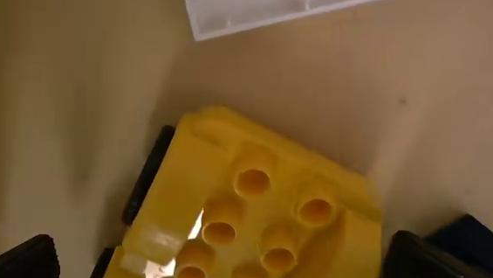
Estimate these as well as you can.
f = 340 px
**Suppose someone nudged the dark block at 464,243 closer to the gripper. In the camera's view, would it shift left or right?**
Left

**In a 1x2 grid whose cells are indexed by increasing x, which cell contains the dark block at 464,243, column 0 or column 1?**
Column 1

